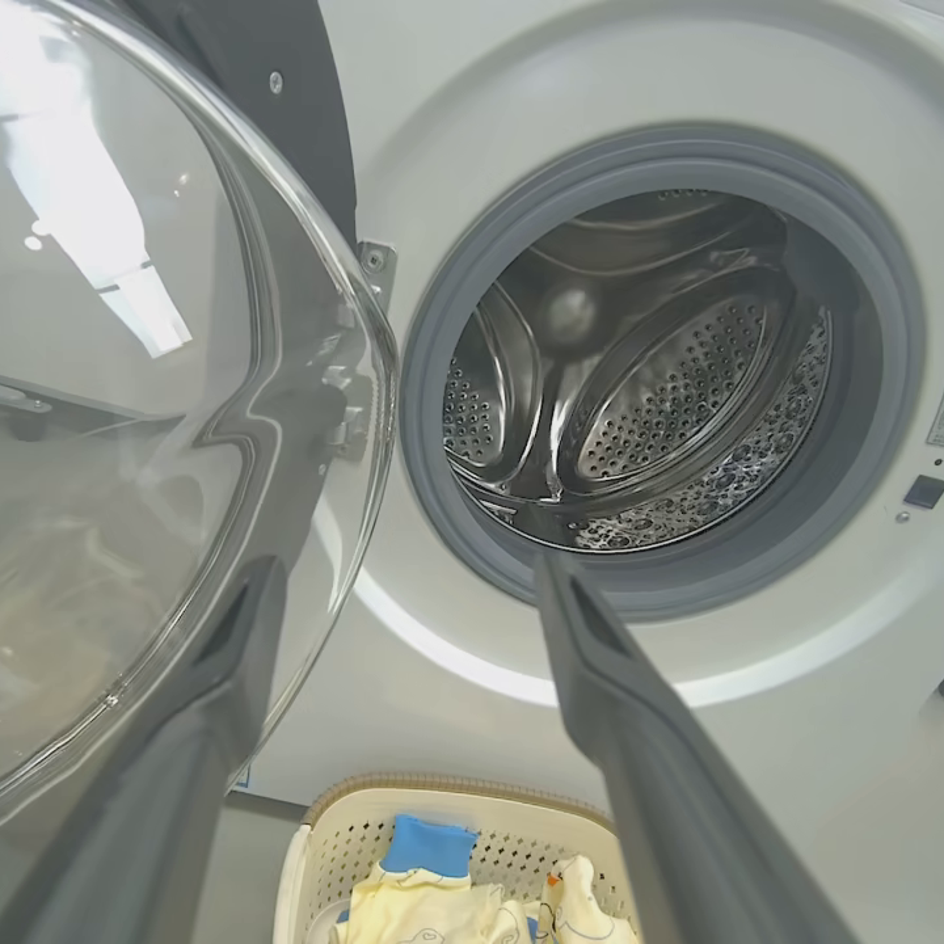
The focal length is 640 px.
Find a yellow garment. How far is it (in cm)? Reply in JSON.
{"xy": [416, 906], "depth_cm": 40.8}
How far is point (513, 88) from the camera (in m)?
0.294
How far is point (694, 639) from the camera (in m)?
0.428
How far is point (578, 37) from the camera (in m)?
0.288
